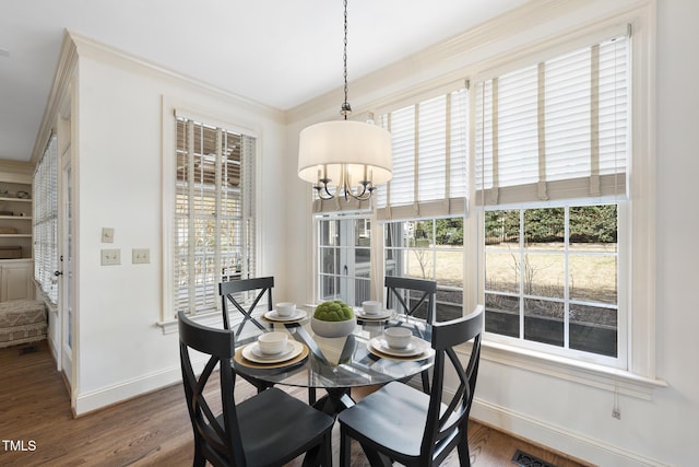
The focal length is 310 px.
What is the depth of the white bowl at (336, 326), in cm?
166.3
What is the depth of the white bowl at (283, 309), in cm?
203.3
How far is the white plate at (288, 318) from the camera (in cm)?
204.1
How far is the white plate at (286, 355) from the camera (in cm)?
141.0
